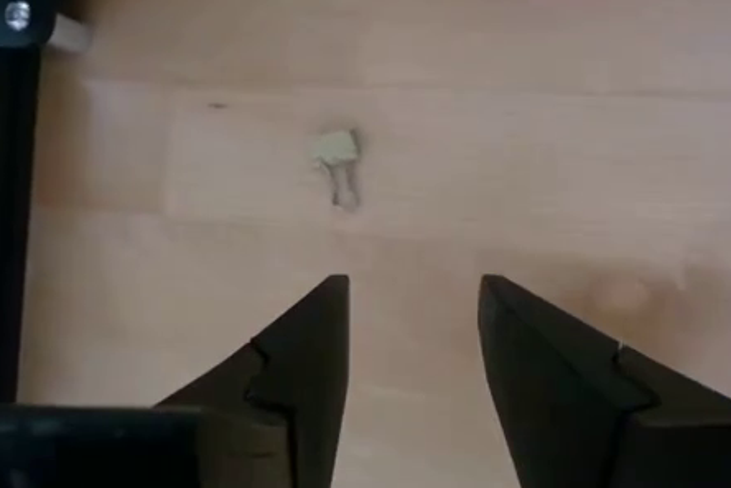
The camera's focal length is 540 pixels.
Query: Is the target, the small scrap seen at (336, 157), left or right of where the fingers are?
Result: Left.
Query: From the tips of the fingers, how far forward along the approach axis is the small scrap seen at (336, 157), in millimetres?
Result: Approximately 74 millimetres.
